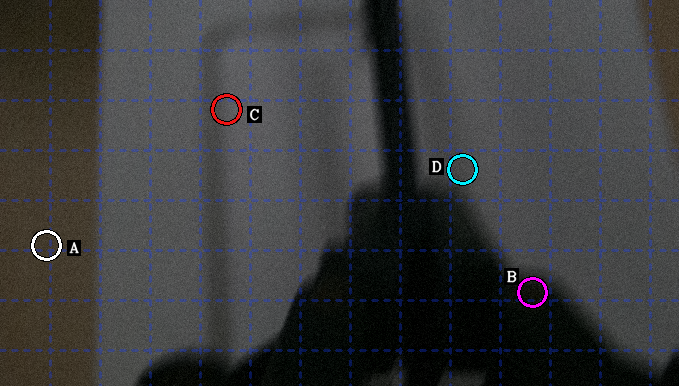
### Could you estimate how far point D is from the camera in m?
0.143m.

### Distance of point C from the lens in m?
0.157m.

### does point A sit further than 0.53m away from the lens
No.

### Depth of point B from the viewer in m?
0.069m.

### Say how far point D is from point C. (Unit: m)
0.083m.

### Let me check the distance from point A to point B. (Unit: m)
0.302m.

